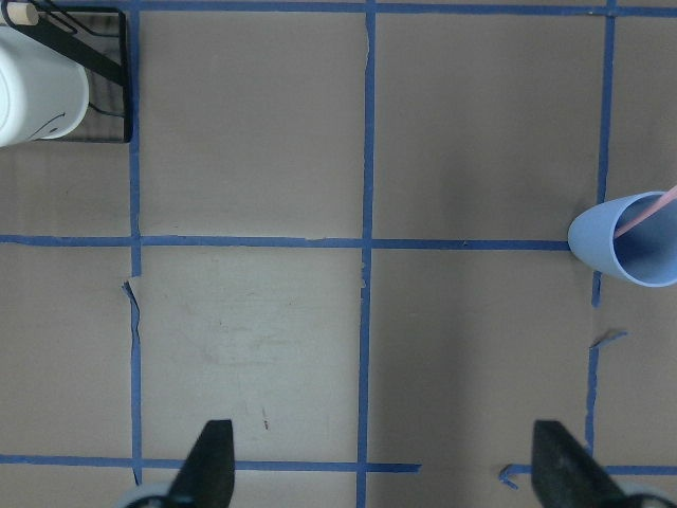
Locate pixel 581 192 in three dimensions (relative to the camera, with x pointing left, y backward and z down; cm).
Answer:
(-24.6, -50.5, -6.3)

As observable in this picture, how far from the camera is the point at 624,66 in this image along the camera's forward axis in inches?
19.55

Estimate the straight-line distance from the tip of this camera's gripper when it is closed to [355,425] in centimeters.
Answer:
38.2

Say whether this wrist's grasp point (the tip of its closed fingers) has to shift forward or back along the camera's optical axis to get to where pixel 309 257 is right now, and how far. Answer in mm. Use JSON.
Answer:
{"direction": "forward", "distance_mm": 351}

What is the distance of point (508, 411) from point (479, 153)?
27.2 cm

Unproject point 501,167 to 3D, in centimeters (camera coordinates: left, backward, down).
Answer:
(-16.3, -50.4, -8.8)

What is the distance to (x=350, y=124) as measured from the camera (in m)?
0.503

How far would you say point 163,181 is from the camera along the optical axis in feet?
1.665

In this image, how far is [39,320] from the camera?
517mm

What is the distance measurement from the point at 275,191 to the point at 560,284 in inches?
12.28

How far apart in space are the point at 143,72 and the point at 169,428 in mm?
374

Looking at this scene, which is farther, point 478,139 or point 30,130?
point 478,139

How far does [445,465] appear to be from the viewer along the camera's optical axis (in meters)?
0.523

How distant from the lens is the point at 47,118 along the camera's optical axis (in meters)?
0.385

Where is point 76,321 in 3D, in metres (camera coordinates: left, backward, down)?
(0.282, -0.517, 0.072)

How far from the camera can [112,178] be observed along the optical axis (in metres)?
0.508

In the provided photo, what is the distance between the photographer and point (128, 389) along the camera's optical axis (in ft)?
1.710

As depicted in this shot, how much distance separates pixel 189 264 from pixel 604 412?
465mm

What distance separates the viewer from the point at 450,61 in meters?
0.498

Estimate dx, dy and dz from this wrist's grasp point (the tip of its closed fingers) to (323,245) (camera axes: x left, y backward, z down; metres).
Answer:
(0.033, -0.350, -0.067)

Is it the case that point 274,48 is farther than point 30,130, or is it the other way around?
point 274,48

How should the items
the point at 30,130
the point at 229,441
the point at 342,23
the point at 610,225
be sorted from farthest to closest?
1. the point at 342,23
2. the point at 610,225
3. the point at 30,130
4. the point at 229,441

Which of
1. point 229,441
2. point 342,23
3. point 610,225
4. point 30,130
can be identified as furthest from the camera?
point 342,23

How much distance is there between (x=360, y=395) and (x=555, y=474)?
15.85 inches

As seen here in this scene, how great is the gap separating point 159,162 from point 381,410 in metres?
0.349

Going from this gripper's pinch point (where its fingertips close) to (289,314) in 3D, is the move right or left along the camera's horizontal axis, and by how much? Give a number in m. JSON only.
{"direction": "left", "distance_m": 0.069}
